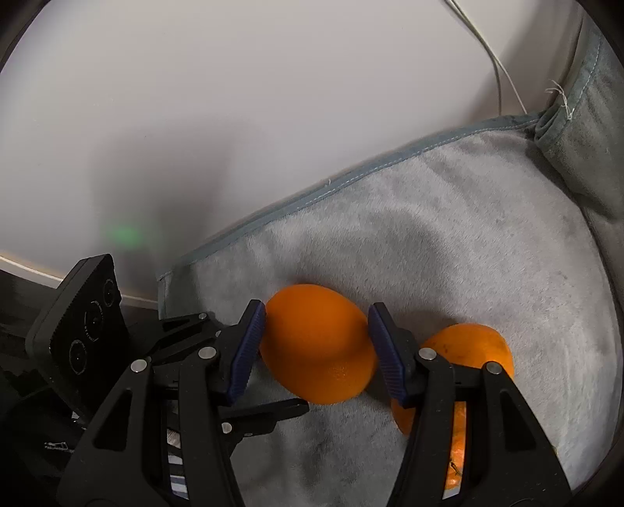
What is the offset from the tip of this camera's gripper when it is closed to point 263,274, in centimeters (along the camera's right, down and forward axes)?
(-4.1, -1.5, 5.5)

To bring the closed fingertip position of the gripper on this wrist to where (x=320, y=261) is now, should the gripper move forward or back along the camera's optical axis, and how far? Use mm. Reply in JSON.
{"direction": "forward", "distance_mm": 43}

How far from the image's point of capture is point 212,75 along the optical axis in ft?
0.30

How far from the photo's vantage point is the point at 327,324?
0.342 feet

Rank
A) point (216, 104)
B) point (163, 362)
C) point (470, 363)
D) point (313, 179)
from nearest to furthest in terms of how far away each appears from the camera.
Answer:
point (470, 363) → point (216, 104) → point (163, 362) → point (313, 179)

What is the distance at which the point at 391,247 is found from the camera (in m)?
0.16

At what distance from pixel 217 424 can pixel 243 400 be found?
134mm

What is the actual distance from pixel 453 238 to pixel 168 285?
27.5 cm

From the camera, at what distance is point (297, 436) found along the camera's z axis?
0.453 ft

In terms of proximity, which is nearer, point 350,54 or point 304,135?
point 350,54

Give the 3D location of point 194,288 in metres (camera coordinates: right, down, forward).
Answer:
(-0.115, 0.041, 0.208)

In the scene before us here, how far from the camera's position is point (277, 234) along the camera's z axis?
0.19m

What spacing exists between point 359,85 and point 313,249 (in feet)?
0.39

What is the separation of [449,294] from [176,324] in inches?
8.15

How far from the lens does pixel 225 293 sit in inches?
7.53

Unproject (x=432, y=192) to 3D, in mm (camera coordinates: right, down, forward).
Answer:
(88, -39, 160)

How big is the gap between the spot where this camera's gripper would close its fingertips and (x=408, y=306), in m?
0.06

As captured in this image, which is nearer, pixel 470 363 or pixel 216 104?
pixel 470 363

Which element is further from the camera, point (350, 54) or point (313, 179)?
point (313, 179)

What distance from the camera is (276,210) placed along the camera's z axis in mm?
198

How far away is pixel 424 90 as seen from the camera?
5.25 inches

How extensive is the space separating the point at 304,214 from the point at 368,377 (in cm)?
12.7

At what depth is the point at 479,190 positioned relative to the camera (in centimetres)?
14.6

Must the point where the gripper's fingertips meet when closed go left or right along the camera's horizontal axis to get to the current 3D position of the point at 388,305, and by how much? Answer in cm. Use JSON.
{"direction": "right", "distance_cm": 4.8}

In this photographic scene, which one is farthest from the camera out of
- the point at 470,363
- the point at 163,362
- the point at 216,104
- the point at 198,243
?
the point at 198,243

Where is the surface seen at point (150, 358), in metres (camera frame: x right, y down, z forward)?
(-0.118, 0.081, 0.130)

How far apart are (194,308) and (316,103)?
0.20 metres
